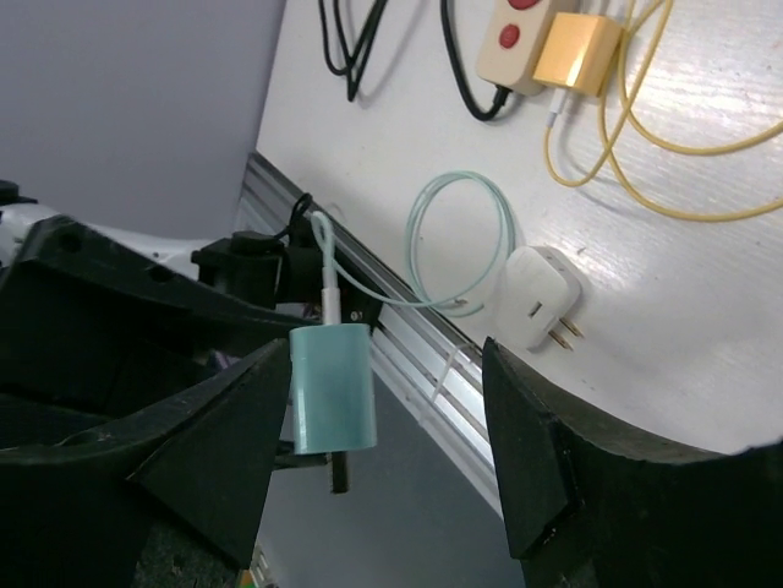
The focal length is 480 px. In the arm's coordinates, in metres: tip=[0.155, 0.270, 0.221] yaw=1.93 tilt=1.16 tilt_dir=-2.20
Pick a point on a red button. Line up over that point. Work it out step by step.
Red button: at (509, 36)
Going straight down, the gripper lands at: (677, 322)
Offset right in the image: about -0.094 m
Offset up in the image: about 0.193 m
Image right, in the arm's axes = (cos(yaw), sin(yaw)) = (cos(1.93), sin(1.93)) = (-0.352, 0.936)
Image up, in the arm's axes = (-sin(yaw), cos(yaw)) = (-0.936, -0.352)
Move = offset right * image right + offset up * image up = -0.094 * (-0.352, 0.936) + 0.193 * (-0.936, -0.352) = (-0.148, -0.156) m
New position = tip + move = (0.155, 0.270) + (-0.148, -0.156) = (0.007, 0.114) m
Length of the move = sqrt((-0.148)^2 + (-0.156)^2) = 0.215 m
Lined up to begin with (within 0.02 m)? 0.215 >= 0.02, so no
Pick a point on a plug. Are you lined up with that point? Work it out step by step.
Plug: at (536, 290)
Going straight down, the gripper lands at: (677, 322)
Offset right in the image: about -0.086 m
Offset up in the image: about 0.017 m
Image right, in the arm's axes = (cos(yaw), sin(yaw)) = (cos(1.93), sin(1.93)) = (-0.352, 0.936)
Image up, in the arm's axes = (-sin(yaw), cos(yaw)) = (-0.936, -0.352)
Move = offset right * image right + offset up * image up = -0.086 * (-0.352, 0.936) + 0.017 * (-0.936, -0.352) = (0.014, -0.086) m
New position = tip + move = (0.155, 0.270) + (0.014, -0.086) = (0.169, 0.184) m
Length of the move = sqrt(0.014^2 + (-0.086)^2) = 0.087 m
Lined up (within 0.02 m)? 0.087 >= 0.02, so no
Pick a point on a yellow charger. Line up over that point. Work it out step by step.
Yellow charger: at (580, 45)
Going straight down, the gripper lands at: (677, 322)
Offset right in the image: about -0.045 m
Offset up in the image: about 0.170 m
Image right, in the arm's axes = (cos(yaw), sin(yaw)) = (cos(1.93), sin(1.93)) = (-0.352, 0.936)
Image up, in the arm's axes = (-sin(yaw), cos(yaw)) = (-0.936, -0.352)
Move = offset right * image right + offset up * image up = -0.045 * (-0.352, 0.936) + 0.170 * (-0.936, -0.352) = (-0.143, -0.102) m
New position = tip + move = (0.155, 0.270) + (-0.143, -0.102) = (0.012, 0.168) m
Length of the move = sqrt((-0.143)^2 + (-0.102)^2) = 0.176 m
Lined up to begin with (within 0.02 m)? 0.176 >= 0.02, so no
